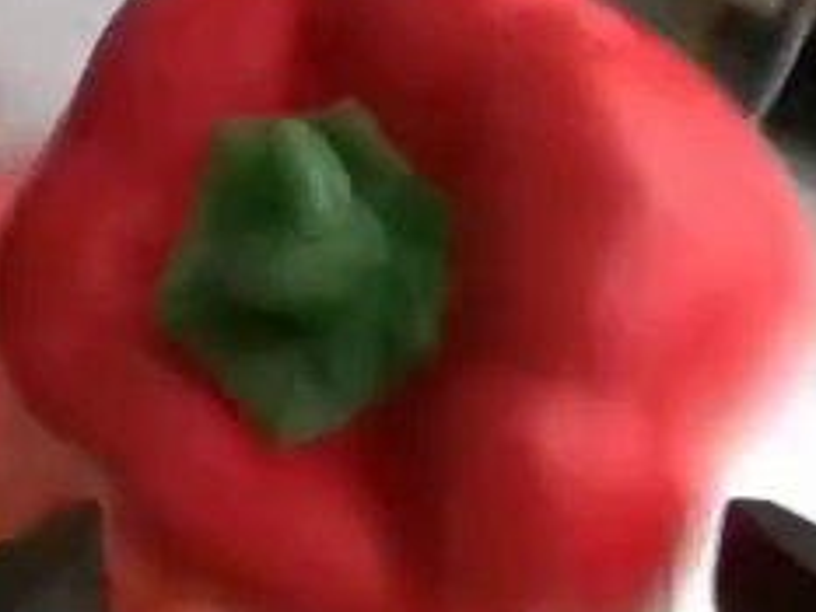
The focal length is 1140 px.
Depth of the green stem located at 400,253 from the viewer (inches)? 3.5 inches.
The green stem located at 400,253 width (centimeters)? 2.3 centimeters.
